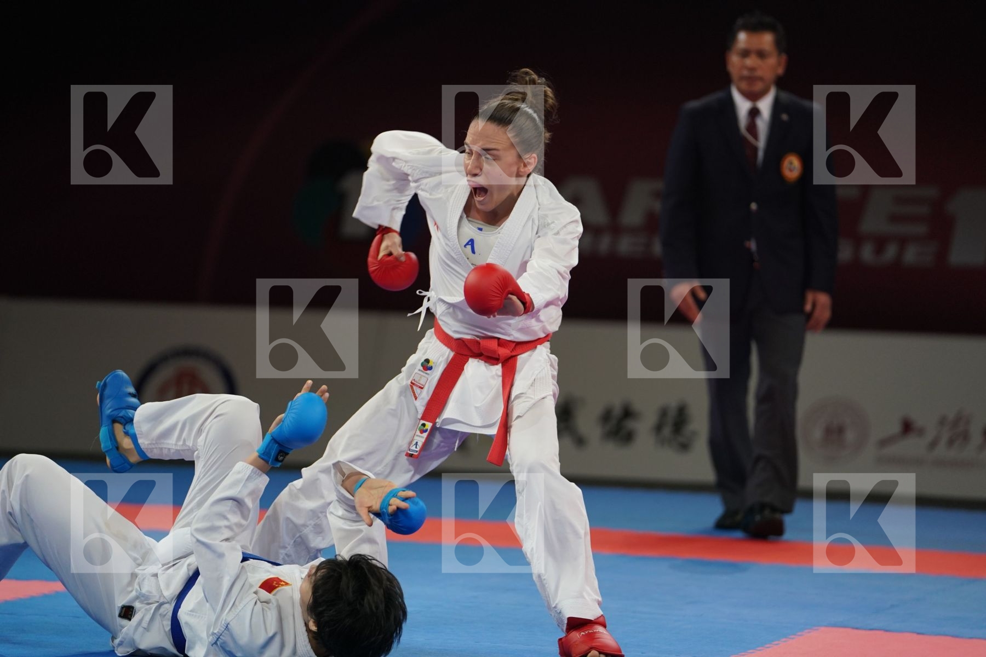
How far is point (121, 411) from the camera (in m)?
11.800
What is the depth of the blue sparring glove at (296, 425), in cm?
1140.0
